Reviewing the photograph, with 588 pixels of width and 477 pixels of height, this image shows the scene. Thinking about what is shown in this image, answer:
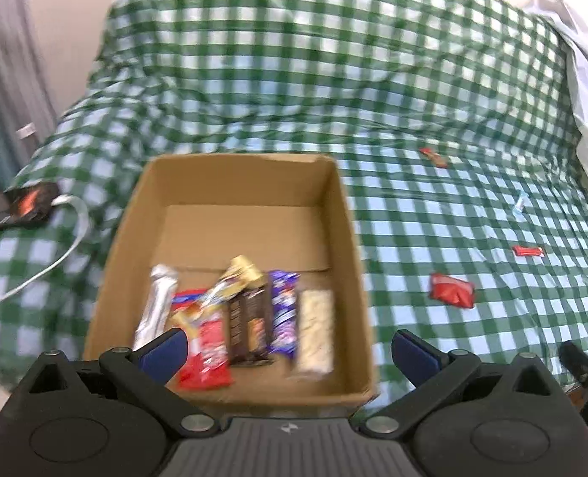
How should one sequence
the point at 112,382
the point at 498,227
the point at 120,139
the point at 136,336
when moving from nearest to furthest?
the point at 112,382 < the point at 136,336 < the point at 120,139 < the point at 498,227

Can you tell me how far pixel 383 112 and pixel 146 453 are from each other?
75.7 centimetres

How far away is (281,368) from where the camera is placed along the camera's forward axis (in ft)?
1.14

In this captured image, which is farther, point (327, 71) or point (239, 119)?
point (239, 119)

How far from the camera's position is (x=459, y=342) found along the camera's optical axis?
39.4cm

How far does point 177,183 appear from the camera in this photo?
471mm

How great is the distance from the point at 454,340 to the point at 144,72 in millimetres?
789

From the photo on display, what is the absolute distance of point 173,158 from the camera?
43.6 cm

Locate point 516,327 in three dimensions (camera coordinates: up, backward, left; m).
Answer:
(-0.141, -0.406, -0.367)

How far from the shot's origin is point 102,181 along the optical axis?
0.42m

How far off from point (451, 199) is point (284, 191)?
35.8 centimetres

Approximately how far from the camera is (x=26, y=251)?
0.28 m

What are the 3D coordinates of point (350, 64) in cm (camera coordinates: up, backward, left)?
(38.5, -60.8, -12.4)

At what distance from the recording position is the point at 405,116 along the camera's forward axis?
677mm

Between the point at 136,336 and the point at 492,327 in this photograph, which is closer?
the point at 136,336

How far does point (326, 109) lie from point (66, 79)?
2.769 feet

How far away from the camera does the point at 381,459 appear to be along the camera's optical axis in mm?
46

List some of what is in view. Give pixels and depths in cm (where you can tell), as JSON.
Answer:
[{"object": "open cardboard box", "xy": [350, 244], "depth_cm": 36.3}, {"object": "white cable", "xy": [35, 277]}, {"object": "phone", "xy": [18, 206]}, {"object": "small pale wrapper", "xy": [520, 205], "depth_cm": 59.9}]
